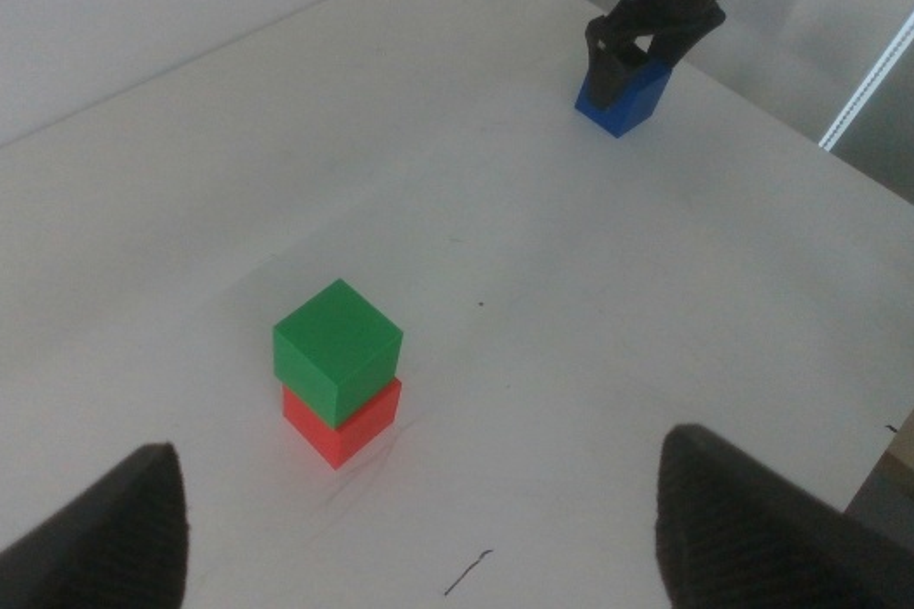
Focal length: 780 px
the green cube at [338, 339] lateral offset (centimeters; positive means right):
-3.7
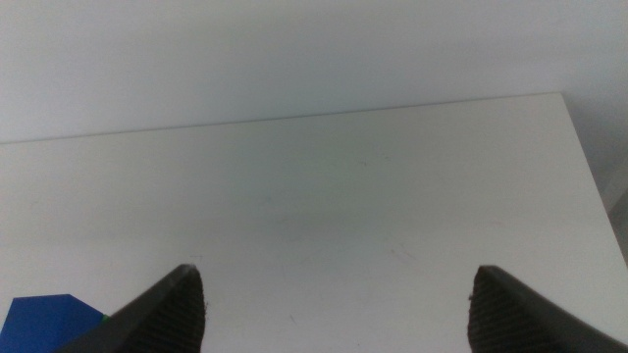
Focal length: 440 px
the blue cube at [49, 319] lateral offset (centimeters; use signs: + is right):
-21.2
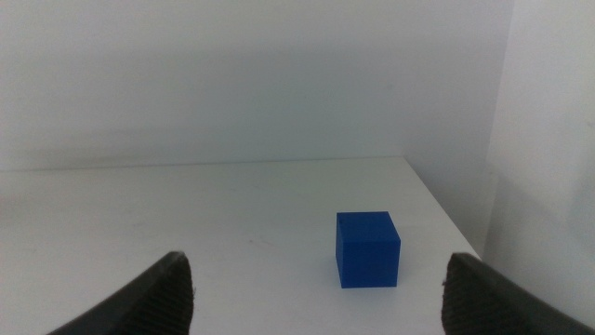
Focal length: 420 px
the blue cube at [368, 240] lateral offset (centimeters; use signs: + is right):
5.5
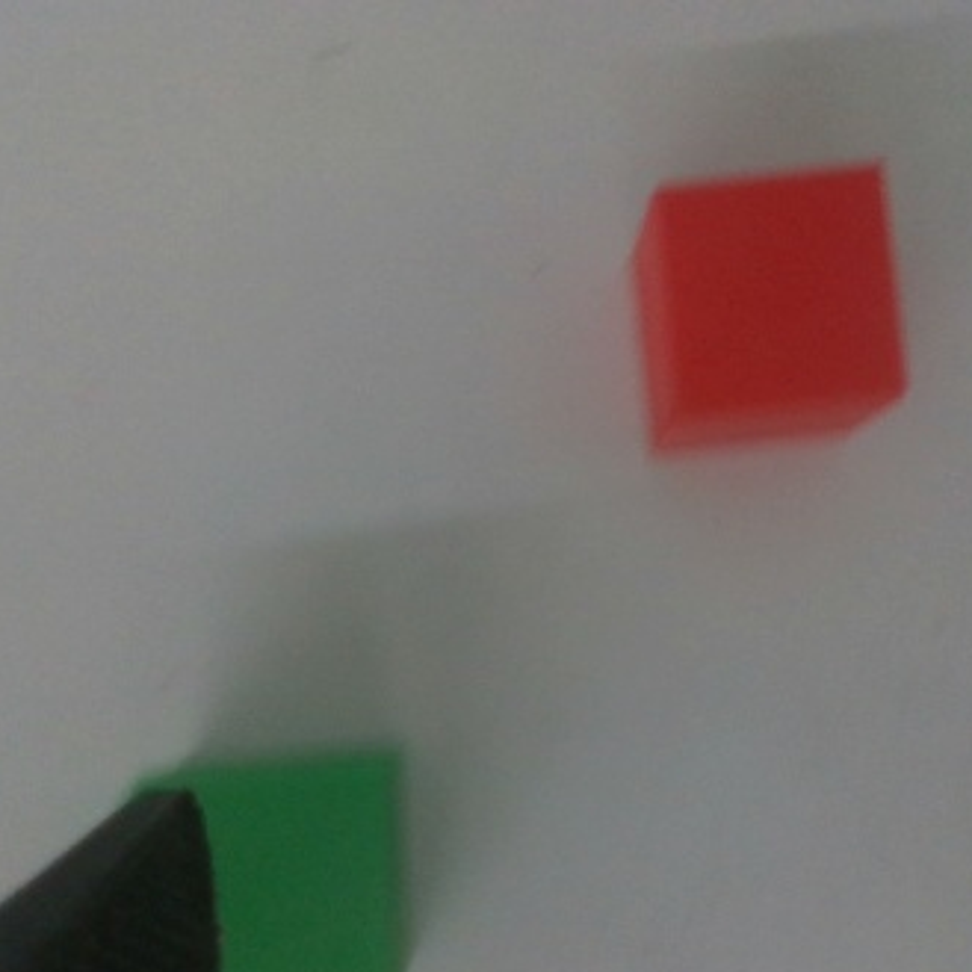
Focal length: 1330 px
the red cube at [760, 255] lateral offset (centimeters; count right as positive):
3.1
